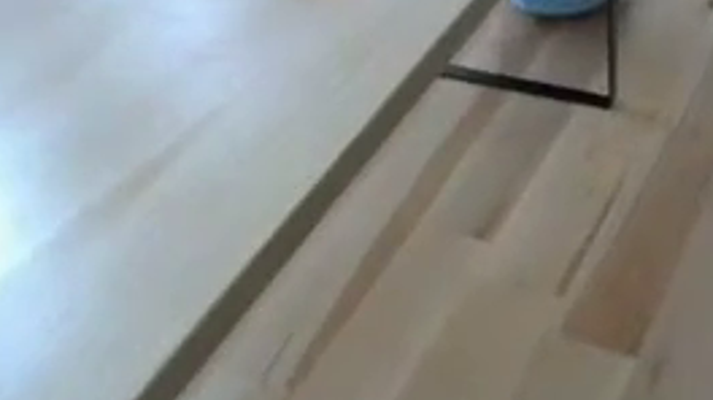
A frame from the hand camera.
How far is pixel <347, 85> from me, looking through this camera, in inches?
approximately 11.7 in
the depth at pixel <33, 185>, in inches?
approximately 11.6 in
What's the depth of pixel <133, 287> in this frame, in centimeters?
approximately 25.0 cm
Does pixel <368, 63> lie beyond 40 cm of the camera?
no
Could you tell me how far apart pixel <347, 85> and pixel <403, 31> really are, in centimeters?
approximately 3.4 cm
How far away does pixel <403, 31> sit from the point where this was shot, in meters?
approximately 0.315 m
